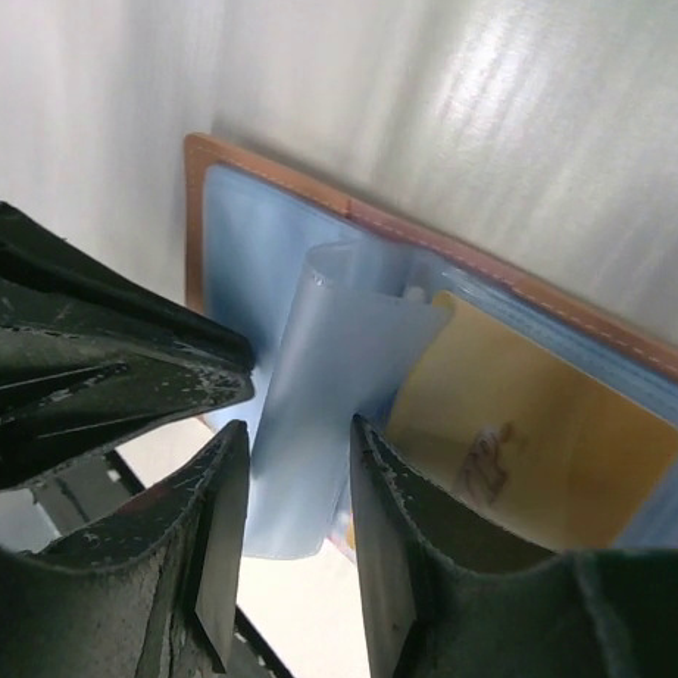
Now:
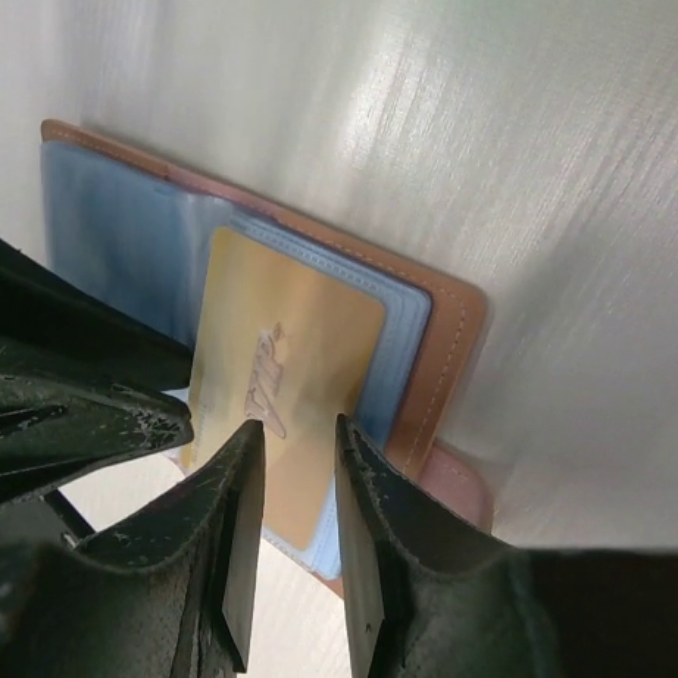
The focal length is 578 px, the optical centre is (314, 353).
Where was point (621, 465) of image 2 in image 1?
out of view
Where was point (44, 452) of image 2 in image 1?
moved
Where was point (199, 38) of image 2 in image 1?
[412, 43]
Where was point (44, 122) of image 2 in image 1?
[188, 137]
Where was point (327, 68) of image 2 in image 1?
[623, 92]
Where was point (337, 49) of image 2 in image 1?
[646, 65]
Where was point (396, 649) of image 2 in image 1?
on the gripper
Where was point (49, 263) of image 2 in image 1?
[183, 295]
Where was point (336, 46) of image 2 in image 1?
[644, 61]
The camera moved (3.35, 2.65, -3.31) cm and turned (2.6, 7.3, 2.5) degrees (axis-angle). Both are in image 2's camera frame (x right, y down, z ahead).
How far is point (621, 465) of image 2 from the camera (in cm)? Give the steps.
In image 1: out of view, so can't triangulate
Estimated depth ≈ 11.8 cm
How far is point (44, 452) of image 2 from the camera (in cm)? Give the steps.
In image 1: it moved, so can't triangulate
Estimated depth ≈ 15.9 cm
